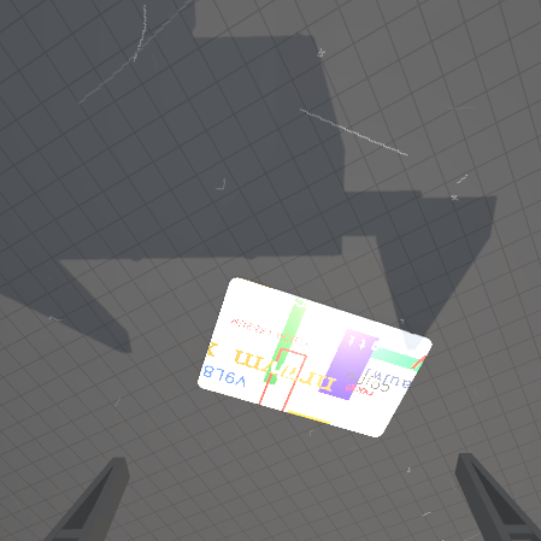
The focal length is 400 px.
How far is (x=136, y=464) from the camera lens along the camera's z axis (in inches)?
7.45

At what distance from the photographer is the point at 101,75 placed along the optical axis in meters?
0.131

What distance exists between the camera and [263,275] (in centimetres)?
15.3

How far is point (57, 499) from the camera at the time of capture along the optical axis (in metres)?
0.199

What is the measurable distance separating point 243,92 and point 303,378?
0.369ft

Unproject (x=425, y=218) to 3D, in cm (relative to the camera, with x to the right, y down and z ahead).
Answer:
(5.7, -1.9, 14.3)

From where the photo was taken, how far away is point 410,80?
0.418 ft

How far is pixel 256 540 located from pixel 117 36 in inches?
9.07

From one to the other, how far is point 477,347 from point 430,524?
105 millimetres

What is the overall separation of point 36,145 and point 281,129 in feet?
0.273

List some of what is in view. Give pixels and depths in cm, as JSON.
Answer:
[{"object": "card", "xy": [310, 358], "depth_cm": 16.4}]

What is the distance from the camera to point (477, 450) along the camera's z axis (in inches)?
7.06

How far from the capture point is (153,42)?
12.7 cm

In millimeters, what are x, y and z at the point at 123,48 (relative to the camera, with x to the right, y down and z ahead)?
(-46, -69, 128)

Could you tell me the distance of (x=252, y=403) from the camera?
0.572 ft
